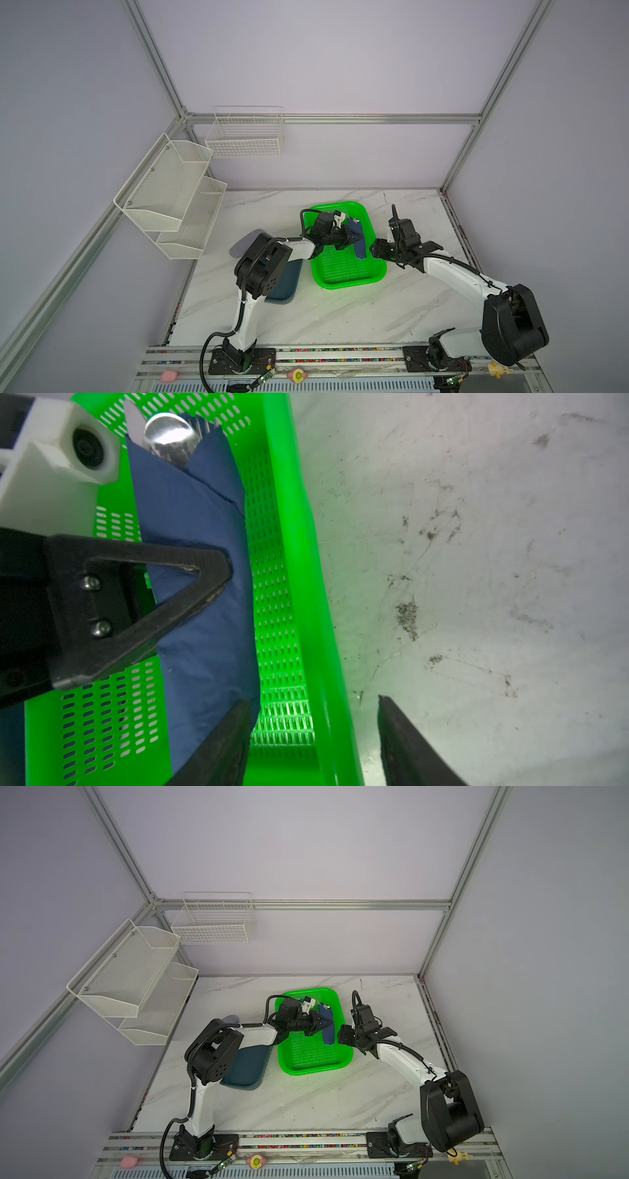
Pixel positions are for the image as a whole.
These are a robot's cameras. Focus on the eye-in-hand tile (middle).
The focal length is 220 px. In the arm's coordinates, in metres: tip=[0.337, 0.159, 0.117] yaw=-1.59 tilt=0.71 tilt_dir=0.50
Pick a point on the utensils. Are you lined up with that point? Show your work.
Utensils: pixel (170, 437)
Spot straight below the gripper: (310, 707)
Gap right in the image: about -0.073 m
Gap up in the image: about 0.129 m
Image right, in the arm's axes = (cos(yaw), sin(yaw)) = (cos(-1.59), sin(-1.59)) = (-0.019, -1.000)
Image up, in the arm's axes = (-sin(yaw), cos(yaw)) = (1.000, -0.019)
Move = gap right * image right + gap up * image up = -0.073 * (-0.019, -1.000) + 0.129 * (1.000, -0.019) = (0.130, 0.071) m
Goal = tip + move = (0.337, 0.159) + (0.130, 0.071) = (0.467, 0.230) m
Length of the move = sqrt(0.130^2 + 0.071^2) = 0.148 m
Lined up (within 0.02 m)? 0.148 >= 0.02, so no
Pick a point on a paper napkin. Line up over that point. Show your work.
Paper napkin: pixel (204, 631)
Spot straight below the gripper: (310, 707)
Gap right in the image: about -0.053 m
Gap up in the image: about 0.030 m
Image right, in the arm's axes = (cos(yaw), sin(yaw)) = (cos(-1.59), sin(-1.59)) = (-0.019, -1.000)
Image up, in the arm's axes = (-sin(yaw), cos(yaw)) = (1.000, -0.019)
Move = gap right * image right + gap up * image up = -0.053 * (-0.019, -1.000) + 0.030 * (1.000, -0.019) = (0.031, 0.052) m
Goal = tip + move = (0.337, 0.159) + (0.031, 0.052) = (0.368, 0.211) m
Length of the move = sqrt(0.031^2 + 0.052^2) = 0.061 m
Lined up to begin with (within 0.02 m)? 0.061 >= 0.02, so no
